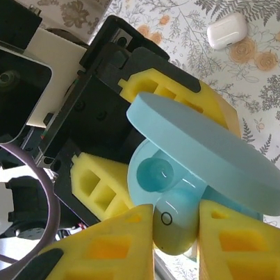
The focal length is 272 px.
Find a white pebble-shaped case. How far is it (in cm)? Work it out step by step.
Position in the image: (226, 30)
Opposite edges: (207, 39), (246, 22)
Span in the image = √((246 - 207)² + (39 - 22)²) = 43 px
True span ≈ 6.0 cm
Depth = focal length · true span / span in the image = 272 · 6.0 / 43 = 38.0 cm
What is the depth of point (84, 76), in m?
0.143
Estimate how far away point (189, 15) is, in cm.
47.0
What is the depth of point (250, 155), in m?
0.081
